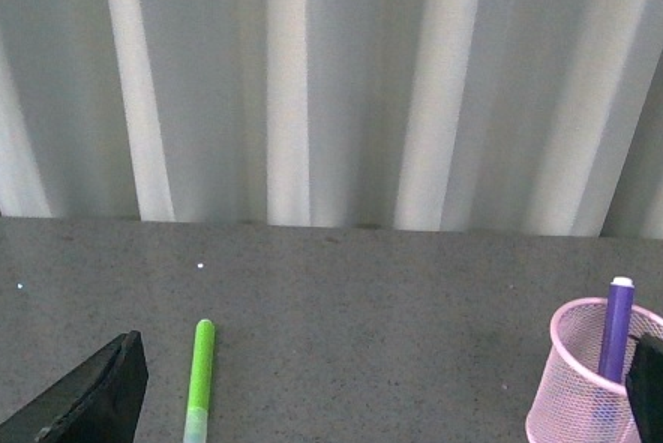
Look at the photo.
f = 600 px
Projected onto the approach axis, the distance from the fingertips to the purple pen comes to 0.249 m.
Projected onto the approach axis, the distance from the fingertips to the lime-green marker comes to 0.245 m.
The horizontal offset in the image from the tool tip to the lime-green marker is 0.103 m left.
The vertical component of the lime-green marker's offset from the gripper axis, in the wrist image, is 0.257 m down.
